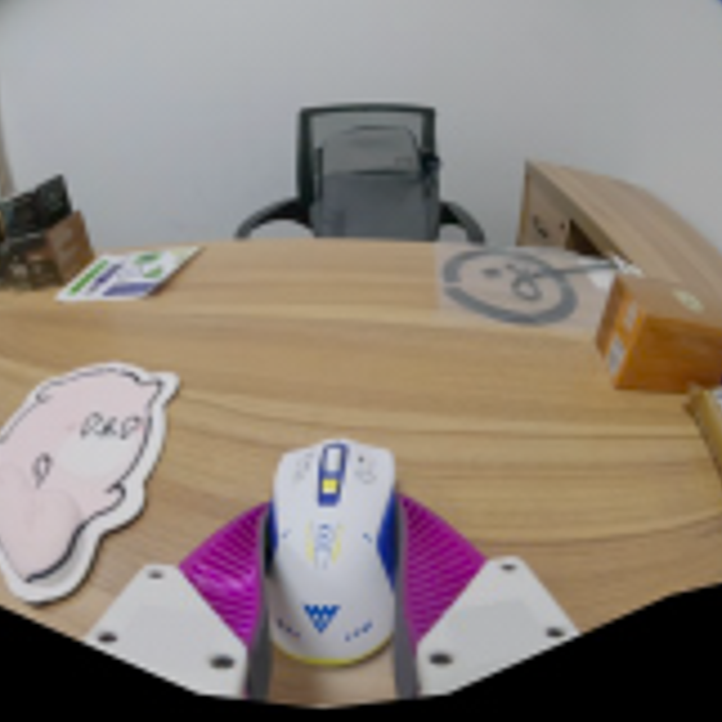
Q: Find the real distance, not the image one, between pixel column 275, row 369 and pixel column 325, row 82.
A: 1.386 m.
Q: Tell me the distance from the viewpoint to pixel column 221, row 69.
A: 1.183 m.
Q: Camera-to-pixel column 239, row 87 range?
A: 1.236 m.
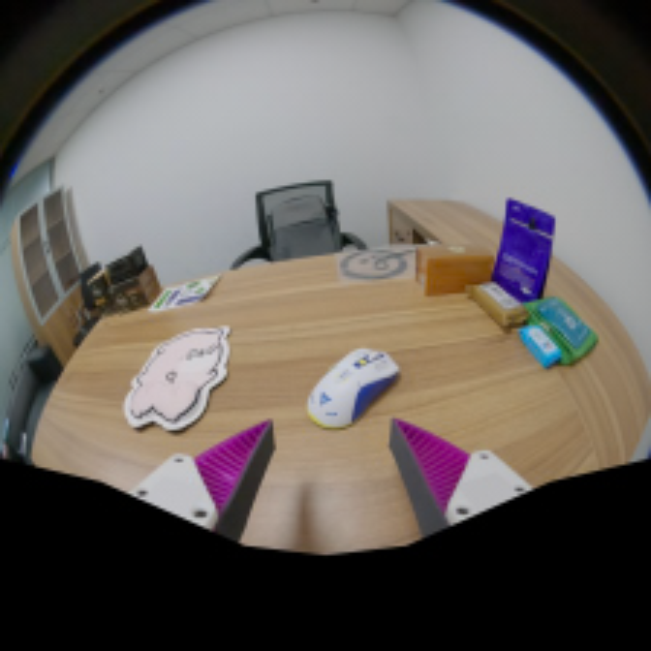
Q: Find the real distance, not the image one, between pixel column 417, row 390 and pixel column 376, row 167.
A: 1.568 m.
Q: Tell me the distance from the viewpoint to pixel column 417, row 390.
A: 0.285 m.
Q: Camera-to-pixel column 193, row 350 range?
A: 0.404 m.
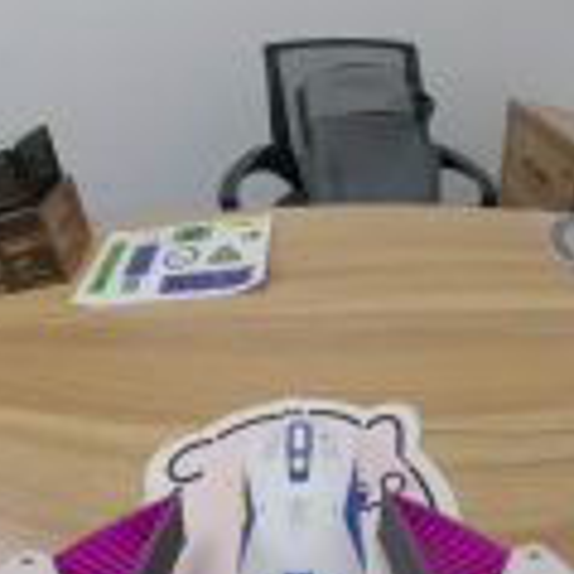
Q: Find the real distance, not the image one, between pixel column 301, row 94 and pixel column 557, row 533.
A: 1.013 m.
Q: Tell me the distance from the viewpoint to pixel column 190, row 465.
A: 0.245 m.
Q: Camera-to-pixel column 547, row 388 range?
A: 0.266 m.
